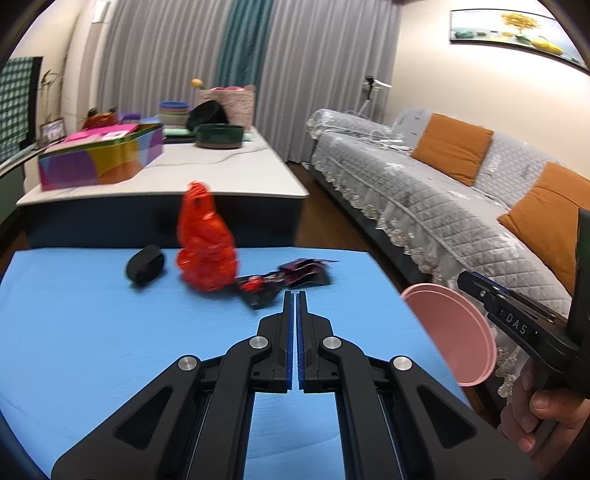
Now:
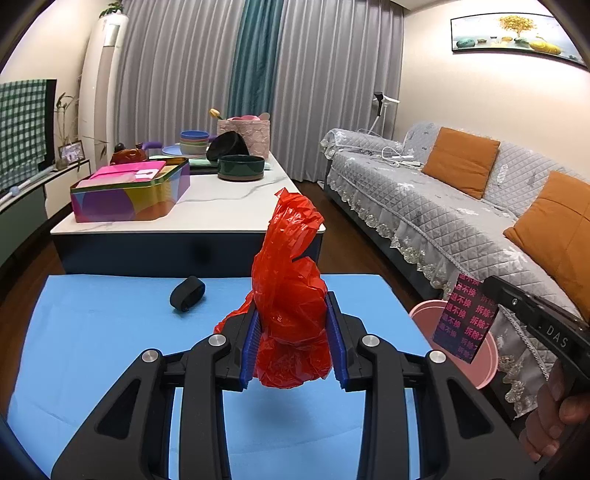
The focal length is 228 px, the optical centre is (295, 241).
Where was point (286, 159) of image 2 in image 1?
[271, 139]
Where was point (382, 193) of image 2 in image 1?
[369, 173]
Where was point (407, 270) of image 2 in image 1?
[394, 254]
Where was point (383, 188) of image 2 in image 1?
[370, 168]
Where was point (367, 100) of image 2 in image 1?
[357, 83]
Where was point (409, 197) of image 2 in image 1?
[398, 177]
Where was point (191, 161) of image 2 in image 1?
[167, 130]
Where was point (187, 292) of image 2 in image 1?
[144, 262]
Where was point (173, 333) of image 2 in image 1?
[131, 310]
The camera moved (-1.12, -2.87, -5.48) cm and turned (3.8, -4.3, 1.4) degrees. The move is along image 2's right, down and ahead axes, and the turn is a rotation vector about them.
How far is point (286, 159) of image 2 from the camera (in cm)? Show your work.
Same point in image 1: (271, 139)
Lens distortion: too large to triangulate
Estimated depth ~ 215.1 cm
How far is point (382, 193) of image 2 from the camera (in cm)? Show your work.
Same point in image 1: (369, 173)
Lens distortion: too large to triangulate
Estimated depth ~ 105.0 cm
